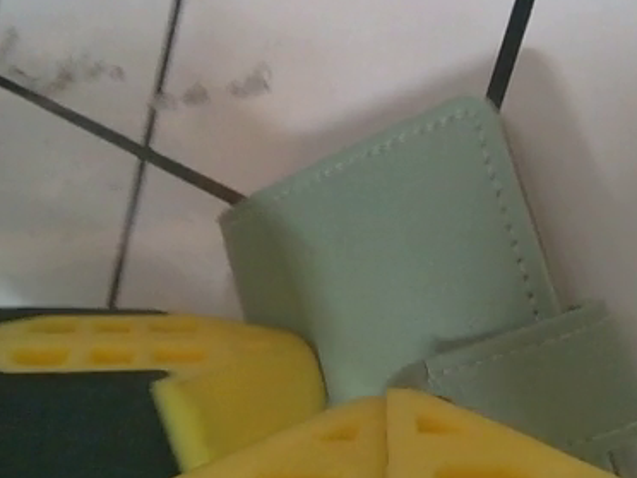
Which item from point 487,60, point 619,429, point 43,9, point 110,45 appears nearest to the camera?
point 619,429

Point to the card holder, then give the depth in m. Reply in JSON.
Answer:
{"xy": [401, 239], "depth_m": 0.129}

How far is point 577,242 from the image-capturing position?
0.122 m

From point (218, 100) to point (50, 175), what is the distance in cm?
8.1

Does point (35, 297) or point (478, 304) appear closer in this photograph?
point (478, 304)

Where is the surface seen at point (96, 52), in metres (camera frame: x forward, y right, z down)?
(0.210, -0.068, -0.058)

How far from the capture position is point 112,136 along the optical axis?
0.207 meters

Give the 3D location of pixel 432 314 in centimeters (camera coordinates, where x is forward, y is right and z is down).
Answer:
(12.7, 2.1, 1.4)

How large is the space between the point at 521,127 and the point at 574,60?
1.6 centimetres

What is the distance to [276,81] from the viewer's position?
0.165 m

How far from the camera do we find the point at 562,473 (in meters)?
0.069

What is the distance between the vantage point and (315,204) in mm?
138

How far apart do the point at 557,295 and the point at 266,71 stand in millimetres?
89

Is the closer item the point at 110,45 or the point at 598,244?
the point at 598,244

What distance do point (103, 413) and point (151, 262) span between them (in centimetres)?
9.2

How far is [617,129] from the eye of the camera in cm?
11.6

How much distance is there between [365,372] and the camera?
0.136 m

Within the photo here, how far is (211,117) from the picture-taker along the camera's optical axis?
0.180 metres
